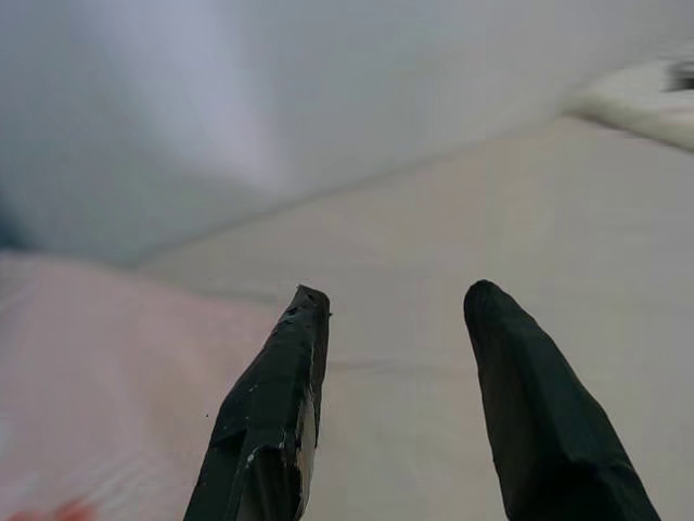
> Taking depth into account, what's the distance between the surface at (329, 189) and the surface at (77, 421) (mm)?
Roughly 677 millimetres
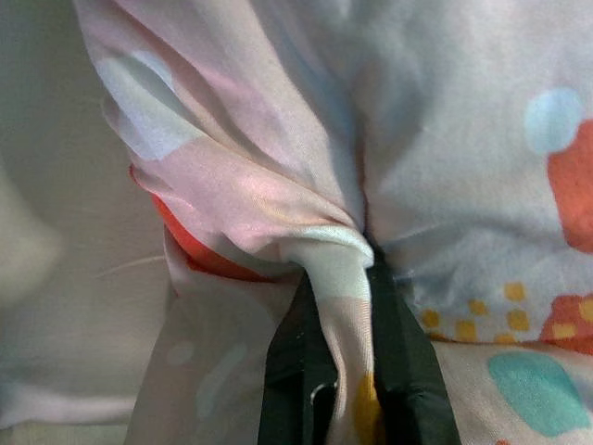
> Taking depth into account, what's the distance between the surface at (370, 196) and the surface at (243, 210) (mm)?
Roughly 27 millimetres
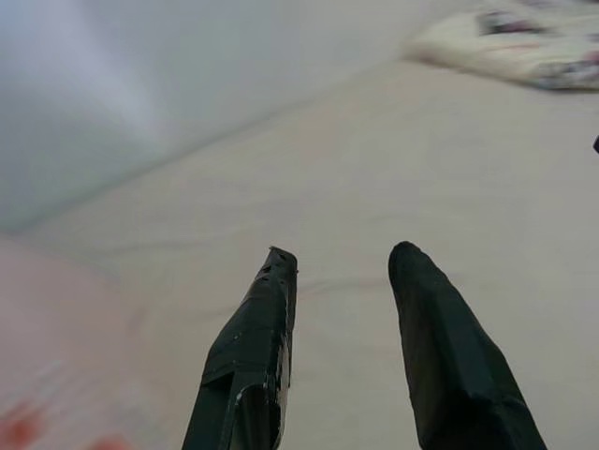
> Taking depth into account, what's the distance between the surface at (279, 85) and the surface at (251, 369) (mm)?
Roughly 902 millimetres
